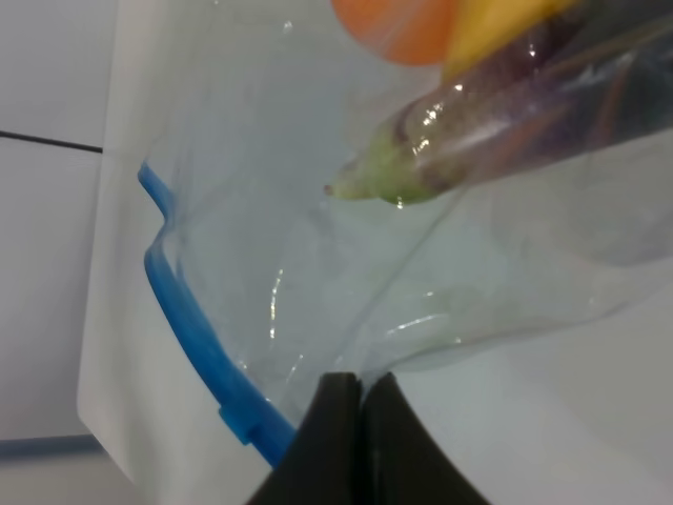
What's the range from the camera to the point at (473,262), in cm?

It's roughly 24.5 centimeters from the lens.

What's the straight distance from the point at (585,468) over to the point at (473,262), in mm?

They're about 81 millimeters apart.

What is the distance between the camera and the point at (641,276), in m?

Looks like 0.195 meters.

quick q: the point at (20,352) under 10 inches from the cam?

No

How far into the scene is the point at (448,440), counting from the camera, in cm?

Looks like 24.7 centimeters.

